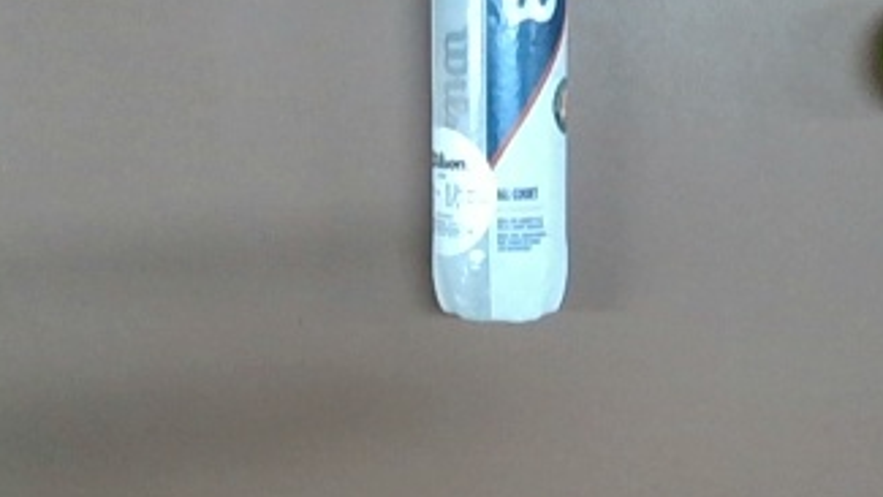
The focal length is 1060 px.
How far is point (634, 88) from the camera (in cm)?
61.3
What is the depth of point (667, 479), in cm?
65.4
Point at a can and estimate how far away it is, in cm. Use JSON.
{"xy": [498, 118], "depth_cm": 54.7}
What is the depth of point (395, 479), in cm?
65.6
